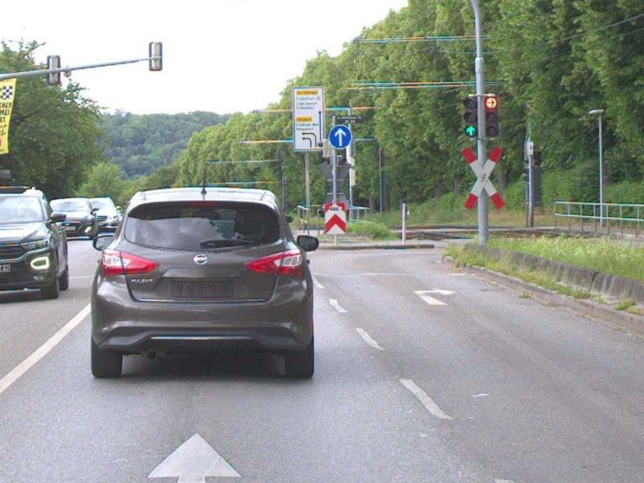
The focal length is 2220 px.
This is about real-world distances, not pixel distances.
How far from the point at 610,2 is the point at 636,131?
8.16 metres

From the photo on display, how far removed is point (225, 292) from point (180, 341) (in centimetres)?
50

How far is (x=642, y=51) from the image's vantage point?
240 ft

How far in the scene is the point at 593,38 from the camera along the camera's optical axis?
8016cm

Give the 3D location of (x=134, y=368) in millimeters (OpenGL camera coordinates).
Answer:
(-1443, -976, -17122)

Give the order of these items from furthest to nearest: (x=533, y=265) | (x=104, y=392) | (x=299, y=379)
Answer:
(x=533, y=265)
(x=299, y=379)
(x=104, y=392)

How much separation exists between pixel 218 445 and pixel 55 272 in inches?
689

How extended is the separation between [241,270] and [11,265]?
544 inches

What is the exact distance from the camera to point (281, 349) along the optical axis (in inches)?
653

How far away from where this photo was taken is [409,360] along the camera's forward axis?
19427mm

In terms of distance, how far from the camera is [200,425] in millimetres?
13965

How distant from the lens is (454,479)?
457 inches

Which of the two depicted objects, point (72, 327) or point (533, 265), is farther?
point (533, 265)

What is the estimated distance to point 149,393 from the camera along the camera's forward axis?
16581mm

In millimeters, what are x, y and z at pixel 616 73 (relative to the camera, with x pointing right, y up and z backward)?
(9778, 5548, -73966)

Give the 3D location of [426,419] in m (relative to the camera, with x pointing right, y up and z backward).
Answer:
(0.68, -1.15, -14.52)

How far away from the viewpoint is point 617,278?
2882cm

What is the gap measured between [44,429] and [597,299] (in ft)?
48.5

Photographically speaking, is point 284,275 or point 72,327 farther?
point 72,327

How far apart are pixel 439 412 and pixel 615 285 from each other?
14.4m

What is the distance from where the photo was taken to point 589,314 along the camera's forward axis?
26769 millimetres

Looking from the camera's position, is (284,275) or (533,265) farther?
(533,265)

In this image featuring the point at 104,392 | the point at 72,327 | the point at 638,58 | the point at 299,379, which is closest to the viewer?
the point at 104,392
